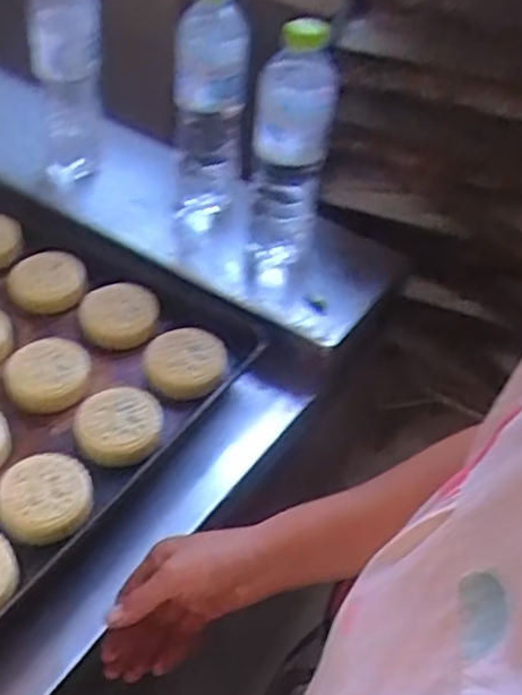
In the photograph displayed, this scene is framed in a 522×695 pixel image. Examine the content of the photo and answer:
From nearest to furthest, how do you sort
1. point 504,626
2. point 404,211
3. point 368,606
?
1. point 504,626
2. point 368,606
3. point 404,211

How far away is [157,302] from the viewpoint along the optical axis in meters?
0.777

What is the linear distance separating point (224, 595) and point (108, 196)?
20.21 inches

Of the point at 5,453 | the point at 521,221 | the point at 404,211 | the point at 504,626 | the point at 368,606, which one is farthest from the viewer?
the point at 404,211

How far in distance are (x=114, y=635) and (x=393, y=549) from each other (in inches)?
11.21

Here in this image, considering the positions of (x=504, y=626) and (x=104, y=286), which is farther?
(x=104, y=286)

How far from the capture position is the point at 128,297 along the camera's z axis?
2.549 feet

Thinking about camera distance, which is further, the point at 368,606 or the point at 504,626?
the point at 368,606

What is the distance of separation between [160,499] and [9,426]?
0.147 m

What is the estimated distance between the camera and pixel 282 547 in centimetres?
54.4

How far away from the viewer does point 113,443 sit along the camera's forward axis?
0.635 meters

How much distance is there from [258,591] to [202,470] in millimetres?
197

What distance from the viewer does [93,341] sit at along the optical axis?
74.4 centimetres

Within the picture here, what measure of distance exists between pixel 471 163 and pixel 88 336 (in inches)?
18.23

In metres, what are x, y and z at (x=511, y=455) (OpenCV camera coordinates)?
(0.102, 0.044, 0.317)

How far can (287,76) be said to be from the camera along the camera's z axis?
0.710 meters

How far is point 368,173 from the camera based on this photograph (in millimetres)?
986

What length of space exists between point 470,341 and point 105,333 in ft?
1.713

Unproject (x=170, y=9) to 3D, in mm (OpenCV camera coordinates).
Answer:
(-195, -717, 1681)

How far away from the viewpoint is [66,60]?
2.703 ft

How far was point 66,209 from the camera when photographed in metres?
0.882

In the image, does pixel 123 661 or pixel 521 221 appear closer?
pixel 123 661

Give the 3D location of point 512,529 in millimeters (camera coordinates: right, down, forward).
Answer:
(97, 71, 300)
